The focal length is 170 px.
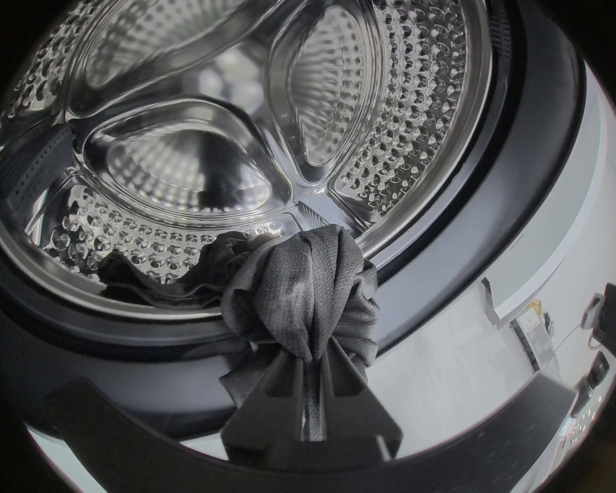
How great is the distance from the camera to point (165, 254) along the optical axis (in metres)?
0.204

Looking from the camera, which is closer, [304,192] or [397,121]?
[397,121]

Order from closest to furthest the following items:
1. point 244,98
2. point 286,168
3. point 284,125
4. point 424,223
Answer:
point 424,223
point 244,98
point 284,125
point 286,168

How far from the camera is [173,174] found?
0.667 ft

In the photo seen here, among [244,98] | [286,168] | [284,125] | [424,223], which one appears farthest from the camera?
[286,168]

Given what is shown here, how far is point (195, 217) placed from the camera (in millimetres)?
267

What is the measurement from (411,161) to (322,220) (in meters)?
0.183

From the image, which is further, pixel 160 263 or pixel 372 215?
pixel 372 215

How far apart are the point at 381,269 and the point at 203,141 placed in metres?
0.276

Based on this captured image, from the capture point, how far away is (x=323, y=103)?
0.747ft

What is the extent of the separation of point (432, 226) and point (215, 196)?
319 millimetres

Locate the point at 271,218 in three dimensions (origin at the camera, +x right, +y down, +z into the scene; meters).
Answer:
(-0.075, -0.058, 0.339)

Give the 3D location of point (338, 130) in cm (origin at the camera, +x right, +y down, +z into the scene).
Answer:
(6.2, -23.0, 28.6)

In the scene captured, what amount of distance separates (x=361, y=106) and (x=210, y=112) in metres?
0.266

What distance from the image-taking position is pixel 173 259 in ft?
0.685

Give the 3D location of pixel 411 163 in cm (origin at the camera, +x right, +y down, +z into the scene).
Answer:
(17.2, -13.7, 22.9)

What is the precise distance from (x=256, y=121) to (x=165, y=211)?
21.1cm

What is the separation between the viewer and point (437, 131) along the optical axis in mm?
181

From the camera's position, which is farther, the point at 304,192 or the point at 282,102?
the point at 304,192

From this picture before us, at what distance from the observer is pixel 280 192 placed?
1.042ft

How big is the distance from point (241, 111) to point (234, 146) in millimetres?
53

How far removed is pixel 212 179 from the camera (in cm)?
24.6

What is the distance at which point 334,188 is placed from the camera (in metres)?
0.340
